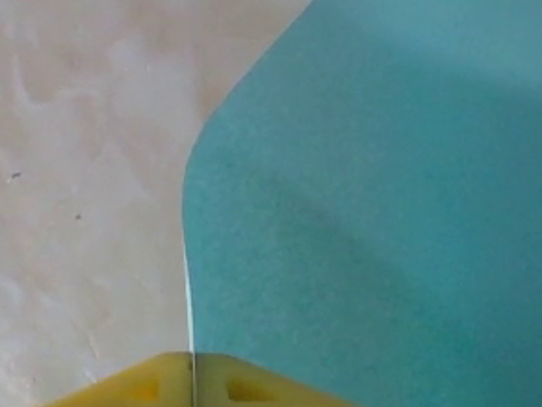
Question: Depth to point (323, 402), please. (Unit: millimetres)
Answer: 81 mm

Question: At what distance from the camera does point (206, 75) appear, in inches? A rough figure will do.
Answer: 6 in

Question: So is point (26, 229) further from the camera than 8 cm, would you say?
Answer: Yes

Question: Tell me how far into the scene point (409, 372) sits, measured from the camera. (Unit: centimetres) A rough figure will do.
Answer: 13 cm

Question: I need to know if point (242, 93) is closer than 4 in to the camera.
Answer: No

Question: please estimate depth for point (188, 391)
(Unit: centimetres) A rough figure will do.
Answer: 8 cm

